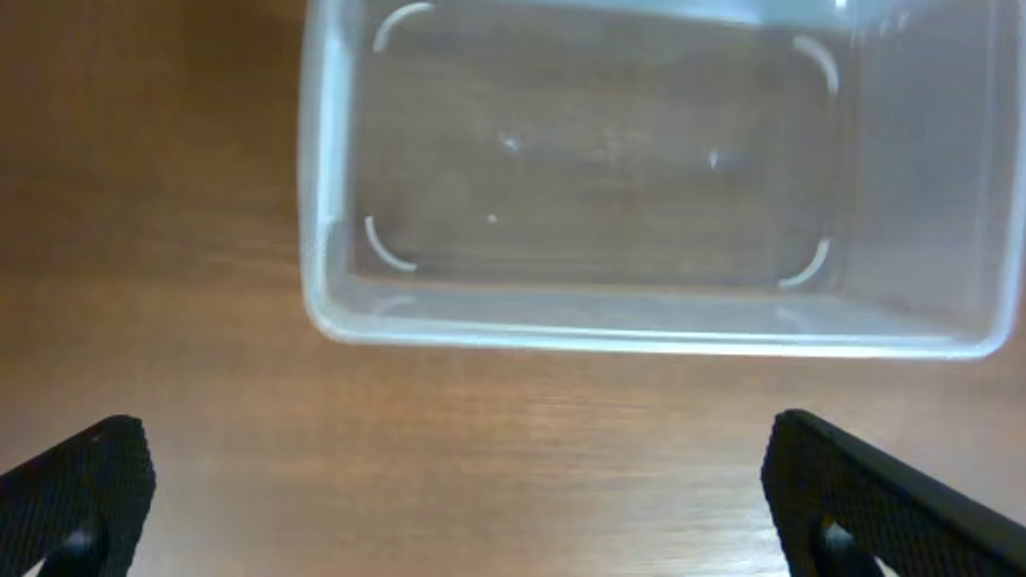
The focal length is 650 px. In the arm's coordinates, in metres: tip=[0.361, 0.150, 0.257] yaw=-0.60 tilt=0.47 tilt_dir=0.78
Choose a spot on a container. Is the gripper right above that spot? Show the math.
Container: at (668, 109)
Spot straight below the gripper: (412, 281)
Gap right in the picture ≈ 0.147 m
Gap up in the picture ≈ 0.101 m
Picture right, in the arm's axes = (cos(yaw), sin(yaw)) = (cos(-0.60), sin(-0.60)) = (0.825, -0.565)
Picture up, in the arm's axes = (-sin(yaw), cos(yaw)) = (0.565, 0.825)
Move = gap right × picture right + gap up × picture up = 0.147 × (0.825, -0.565) + 0.101 × (0.565, 0.825) = (0.178, 0.000) m
Target = tip + move = (0.361, 0.150) + (0.178, 0.000) = (0.539, 0.150) m
Distance to move = √(0.178² + 0.000²) = 0.178 m
Lined up (within 0.02 m)? 0.178 ≥ 0.02, so no
